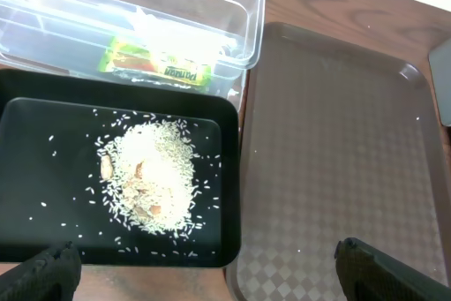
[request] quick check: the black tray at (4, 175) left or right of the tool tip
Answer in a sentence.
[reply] The lateral correction needed for the black tray at (4, 175) is to the left.
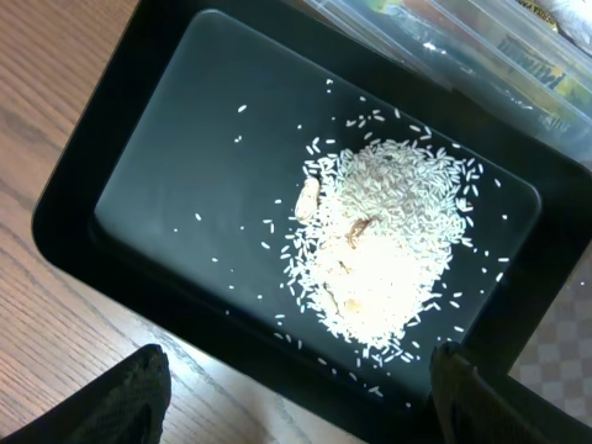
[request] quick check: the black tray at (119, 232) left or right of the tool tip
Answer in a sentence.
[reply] The lateral correction needed for the black tray at (119, 232) is to the left.
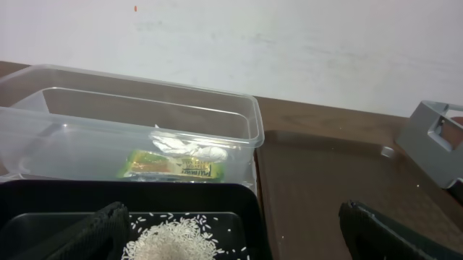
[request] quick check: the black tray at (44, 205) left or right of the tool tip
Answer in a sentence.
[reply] The lateral correction needed for the black tray at (44, 205) is to the left.
